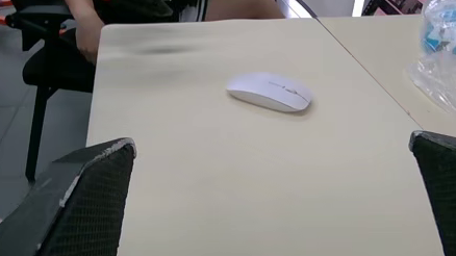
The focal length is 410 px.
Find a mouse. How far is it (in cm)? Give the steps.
Position in the image: (271, 91)
Edges: (231, 80), (310, 102)
Size in pixels = √((310 - 231)² + (102 - 80)²) = 82 px
Real size ≈ 10.5 cm
Depth = focal length · real size / size in pixels = 410 · 10.5 / 82 = 52.5 cm
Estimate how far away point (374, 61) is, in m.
0.629
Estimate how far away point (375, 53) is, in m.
0.653
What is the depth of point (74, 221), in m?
0.068
